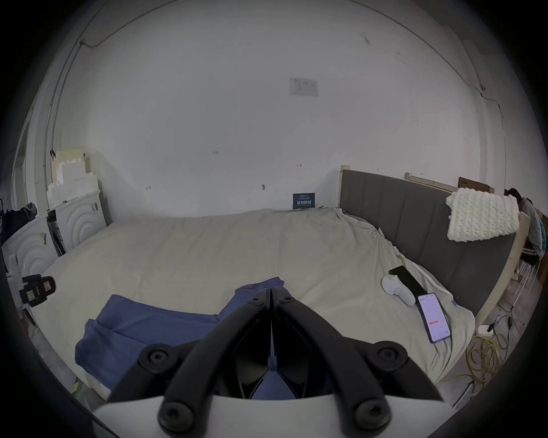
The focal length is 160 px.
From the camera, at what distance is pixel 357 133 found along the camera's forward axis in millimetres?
1096

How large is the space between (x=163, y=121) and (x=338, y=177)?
4.813ft

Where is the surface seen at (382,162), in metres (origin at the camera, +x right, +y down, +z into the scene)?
(0.969, -0.508, 1.187)

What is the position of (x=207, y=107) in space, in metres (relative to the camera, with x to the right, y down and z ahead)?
(-0.487, -0.823, 0.938)

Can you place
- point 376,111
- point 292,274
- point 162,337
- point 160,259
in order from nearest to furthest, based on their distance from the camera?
1. point 162,337
2. point 292,274
3. point 160,259
4. point 376,111

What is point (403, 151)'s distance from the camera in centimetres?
115.5

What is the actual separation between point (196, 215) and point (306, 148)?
39.36 inches

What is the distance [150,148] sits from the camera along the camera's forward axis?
0.973m

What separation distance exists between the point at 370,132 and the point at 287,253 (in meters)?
1.254

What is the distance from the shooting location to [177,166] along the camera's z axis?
1.056 metres

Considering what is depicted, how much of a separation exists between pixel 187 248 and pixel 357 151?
1.368 metres

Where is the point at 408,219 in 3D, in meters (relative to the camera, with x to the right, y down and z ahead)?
(0.534, 0.002, 0.502)

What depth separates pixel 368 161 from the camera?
1.179 meters

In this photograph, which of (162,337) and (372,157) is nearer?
(162,337)

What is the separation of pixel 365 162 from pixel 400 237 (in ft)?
2.874

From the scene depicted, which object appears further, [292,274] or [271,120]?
[271,120]

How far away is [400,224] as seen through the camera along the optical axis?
547 millimetres

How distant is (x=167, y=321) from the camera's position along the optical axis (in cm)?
30.6

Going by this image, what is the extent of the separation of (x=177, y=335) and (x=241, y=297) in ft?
0.654

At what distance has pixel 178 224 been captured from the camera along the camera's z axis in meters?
0.960

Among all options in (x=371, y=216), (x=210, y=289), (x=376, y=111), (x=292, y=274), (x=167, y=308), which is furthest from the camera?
(x=376, y=111)

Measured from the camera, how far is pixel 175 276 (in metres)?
0.490

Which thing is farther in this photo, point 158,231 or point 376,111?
point 376,111
